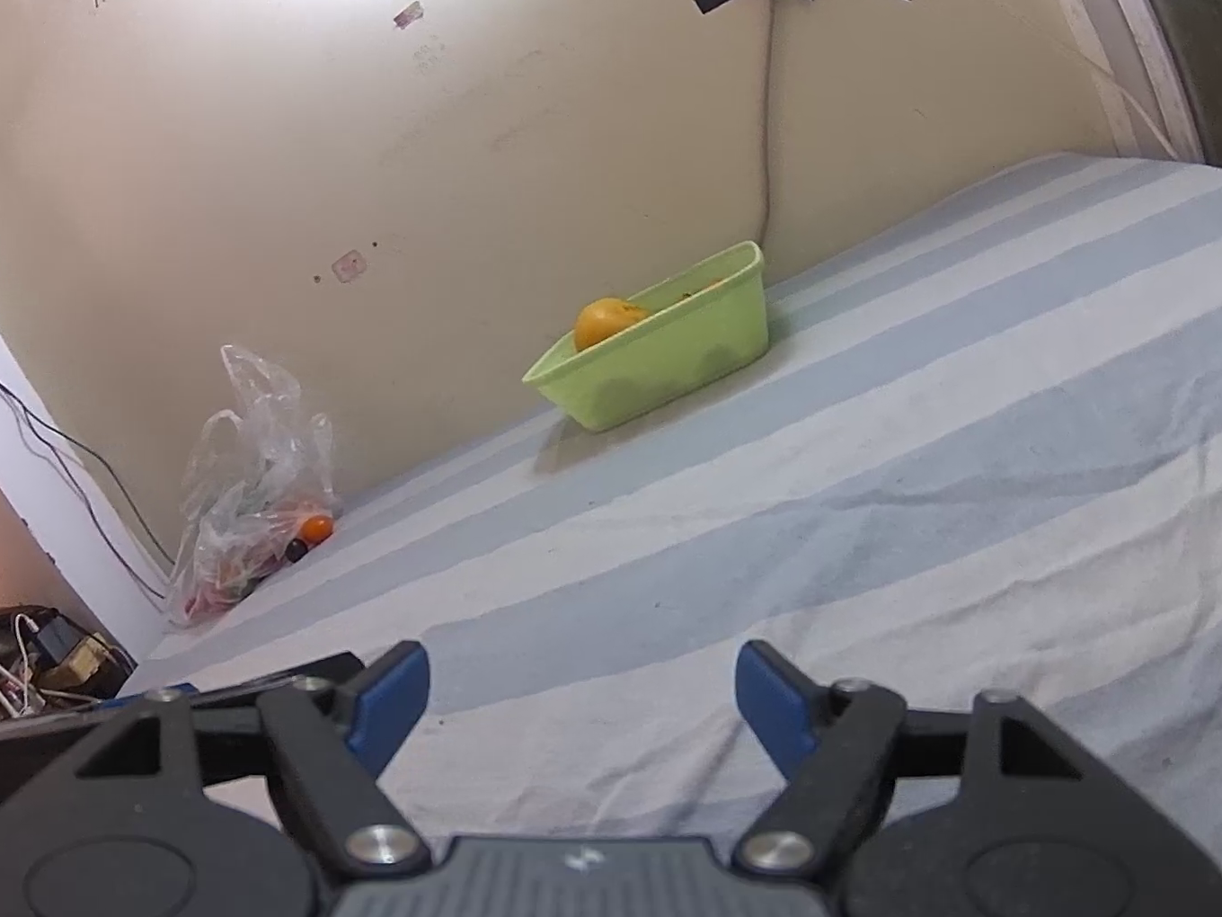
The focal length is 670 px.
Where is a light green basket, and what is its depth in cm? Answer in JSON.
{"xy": [691, 341], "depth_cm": 38.7}
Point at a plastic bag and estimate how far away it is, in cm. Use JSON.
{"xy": [261, 463], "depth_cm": 66.1}
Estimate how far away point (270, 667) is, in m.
0.42
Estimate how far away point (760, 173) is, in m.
0.53
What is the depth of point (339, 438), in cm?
71.9
